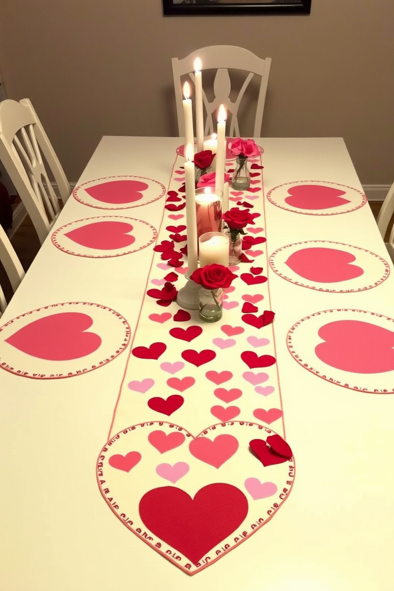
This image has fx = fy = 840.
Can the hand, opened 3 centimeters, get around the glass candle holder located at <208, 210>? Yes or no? no
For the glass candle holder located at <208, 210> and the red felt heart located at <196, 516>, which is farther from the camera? glass candle holder
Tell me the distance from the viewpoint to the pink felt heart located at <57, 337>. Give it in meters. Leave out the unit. 2.074
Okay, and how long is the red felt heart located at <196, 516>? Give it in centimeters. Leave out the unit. 20.9
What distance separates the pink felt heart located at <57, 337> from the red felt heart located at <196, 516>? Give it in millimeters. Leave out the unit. 637
